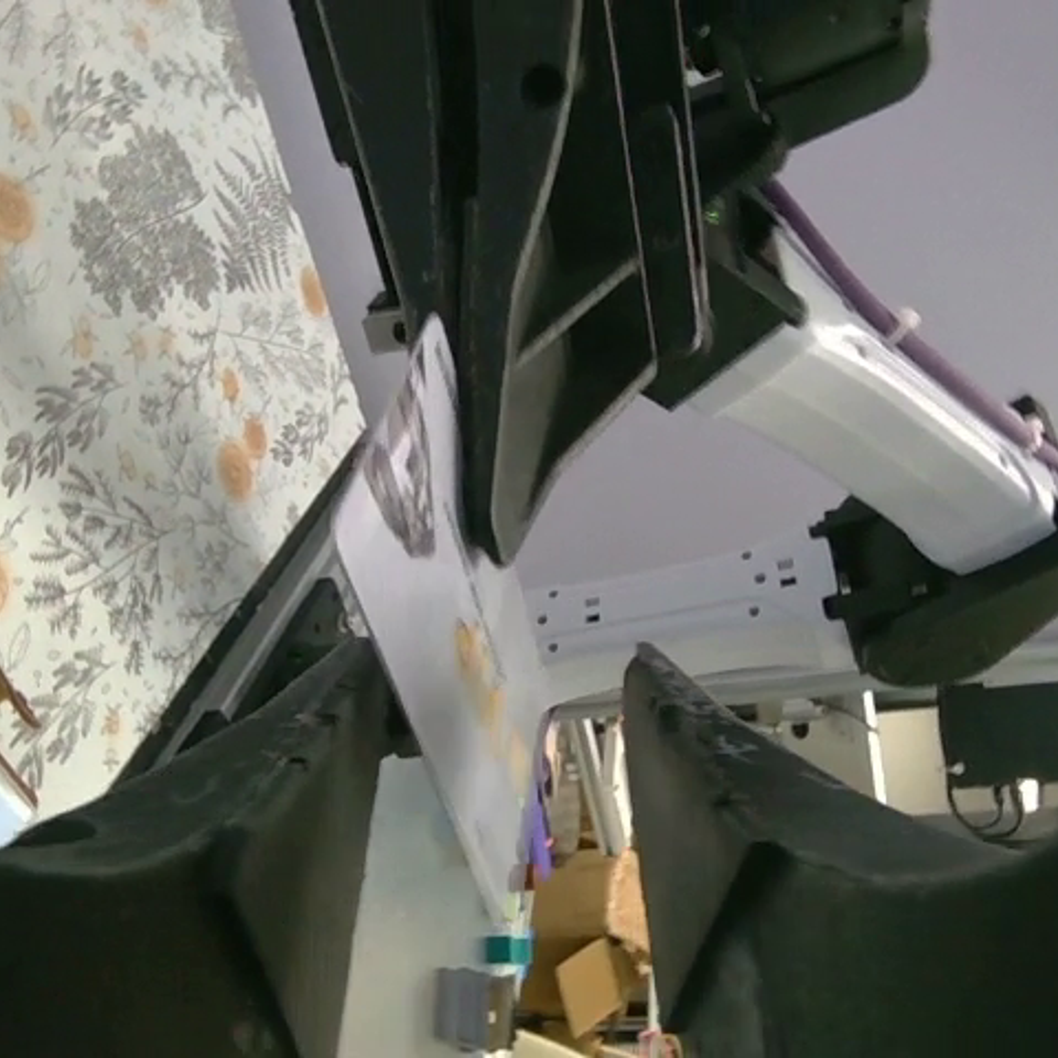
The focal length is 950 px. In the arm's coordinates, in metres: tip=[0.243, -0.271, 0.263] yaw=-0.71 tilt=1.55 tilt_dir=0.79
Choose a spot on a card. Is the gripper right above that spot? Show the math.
Card: pixel (439, 600)
Where the gripper would land: (489, 659)
Gap right in the picture ≈ -0.021 m
Gap up in the picture ≈ -0.002 m
Picture right, in the arm's axes = (cos(yaw), sin(yaw)) = (cos(-0.71), sin(-0.71)) = (0.758, -0.652)
Picture up, in the arm's axes = (-sin(yaw), cos(yaw)) = (0.652, 0.758)
Move = gap right · picture right + gap up · picture up = -0.021 · (0.758, -0.652) + (-0.002) · (0.652, 0.758) = (-0.017, 0.012) m
Goal = tip + move = (0.243, -0.271) + (-0.017, 0.012) = (0.226, -0.259) m
Distance to move = √((-0.017)² + 0.012²) = 0.021 m
Lined up (within 0.02 m)? 0.021 ≥ 0.02, so no
